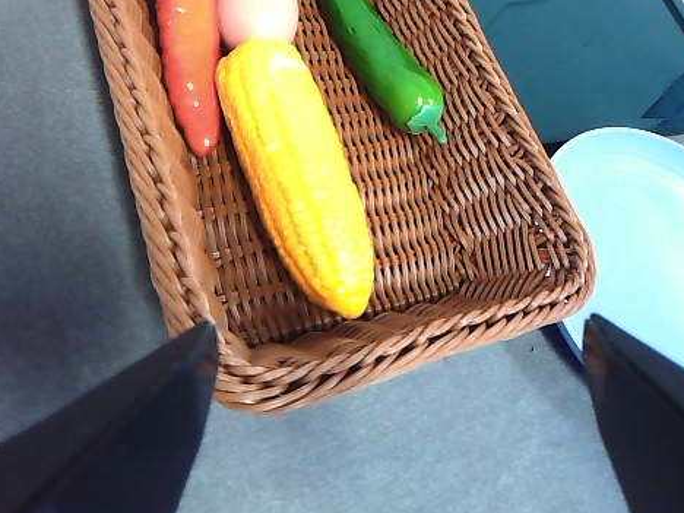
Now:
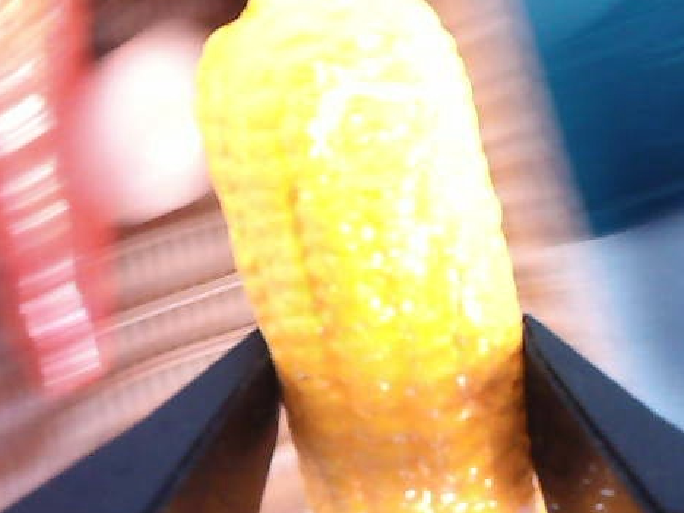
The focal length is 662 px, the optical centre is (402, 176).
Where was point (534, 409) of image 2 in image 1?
on the gripper
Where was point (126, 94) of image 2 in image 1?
out of view
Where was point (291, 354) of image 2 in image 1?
moved
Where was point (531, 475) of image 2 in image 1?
moved
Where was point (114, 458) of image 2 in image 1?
on the gripper
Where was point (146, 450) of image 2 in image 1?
on the gripper
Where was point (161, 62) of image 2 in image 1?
out of view
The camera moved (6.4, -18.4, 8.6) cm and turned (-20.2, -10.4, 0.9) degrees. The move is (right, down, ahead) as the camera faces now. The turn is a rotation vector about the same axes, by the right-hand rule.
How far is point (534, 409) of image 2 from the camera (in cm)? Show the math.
Same point in image 1: it moves with the camera, so can't triangulate
Depth by eye: about 10.5 cm
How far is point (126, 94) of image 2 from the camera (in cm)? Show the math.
Same point in image 1: out of view, so can't triangulate
Depth by eye: about 20.7 cm
